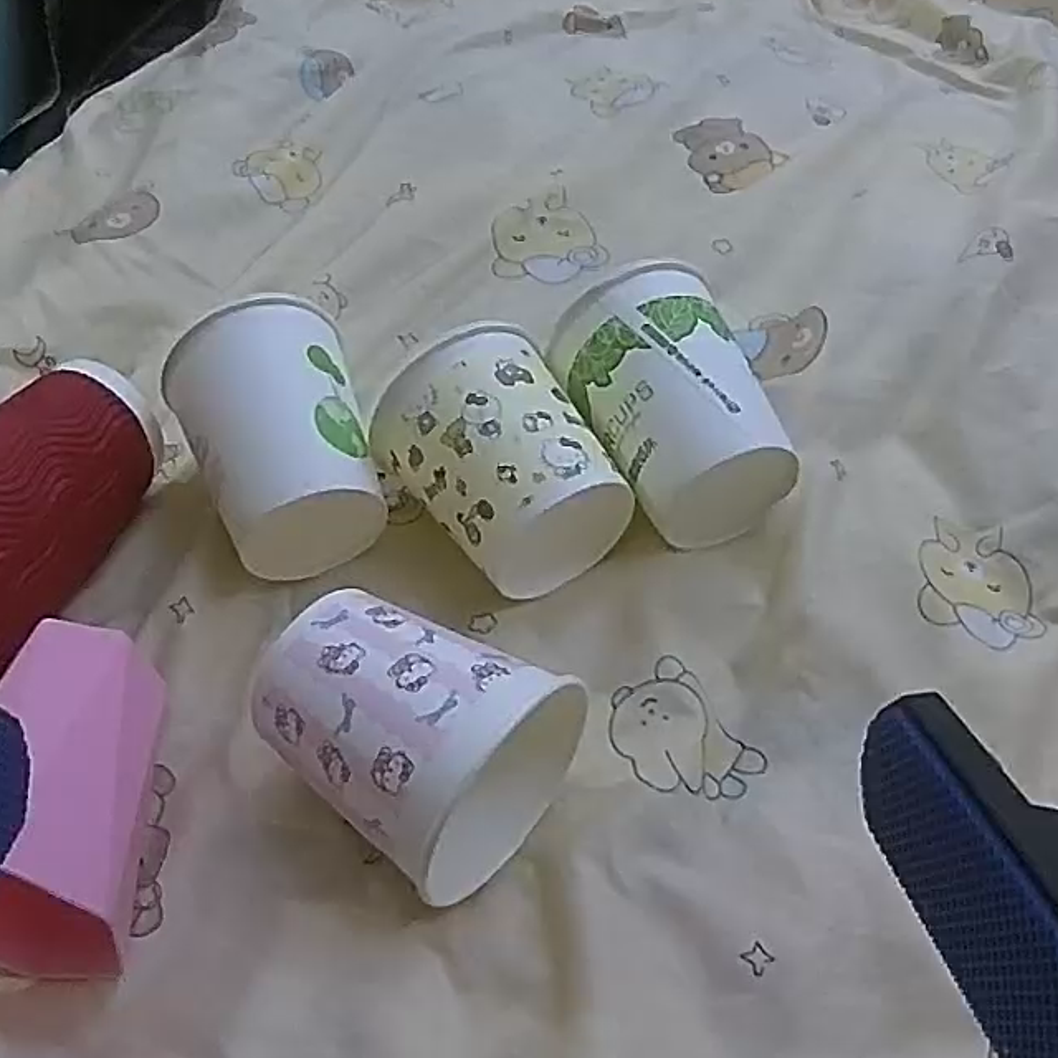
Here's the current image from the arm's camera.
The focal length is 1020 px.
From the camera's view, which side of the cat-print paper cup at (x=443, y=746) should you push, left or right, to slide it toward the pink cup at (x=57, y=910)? Right
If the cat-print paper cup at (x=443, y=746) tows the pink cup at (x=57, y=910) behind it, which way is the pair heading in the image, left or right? Right
